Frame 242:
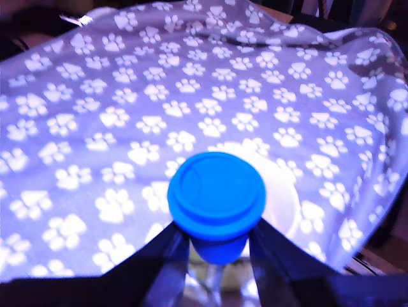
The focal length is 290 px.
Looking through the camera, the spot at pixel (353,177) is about 303 mm away.
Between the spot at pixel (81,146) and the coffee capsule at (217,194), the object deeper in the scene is the spot at pixel (81,146).
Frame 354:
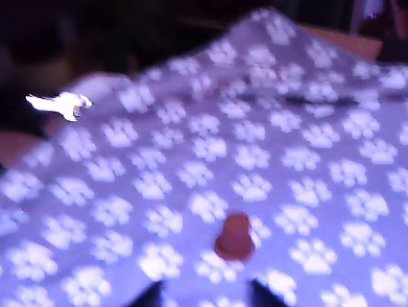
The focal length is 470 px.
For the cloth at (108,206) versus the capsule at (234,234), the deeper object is the cloth.
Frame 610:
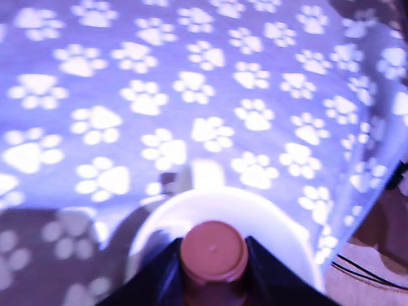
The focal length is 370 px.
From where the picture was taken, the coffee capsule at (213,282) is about 100 mm away.
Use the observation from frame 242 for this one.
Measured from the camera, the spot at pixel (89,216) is 253 mm away.
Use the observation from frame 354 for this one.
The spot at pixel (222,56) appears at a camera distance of 553 mm.
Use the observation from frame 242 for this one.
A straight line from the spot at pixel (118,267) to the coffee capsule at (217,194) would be 38 mm long.
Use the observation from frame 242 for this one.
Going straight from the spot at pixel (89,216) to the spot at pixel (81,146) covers 89 mm.
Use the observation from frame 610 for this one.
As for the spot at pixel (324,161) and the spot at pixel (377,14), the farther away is the spot at pixel (377,14).
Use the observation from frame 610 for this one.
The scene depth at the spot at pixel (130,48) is 295 mm.
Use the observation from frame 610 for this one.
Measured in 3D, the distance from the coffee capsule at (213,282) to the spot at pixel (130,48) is 236 mm.
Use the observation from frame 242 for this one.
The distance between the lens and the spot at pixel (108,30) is 441 mm.
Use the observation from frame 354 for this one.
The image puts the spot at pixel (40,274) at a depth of 346 mm.
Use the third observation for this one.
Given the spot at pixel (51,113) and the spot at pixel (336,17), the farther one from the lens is the spot at pixel (336,17).
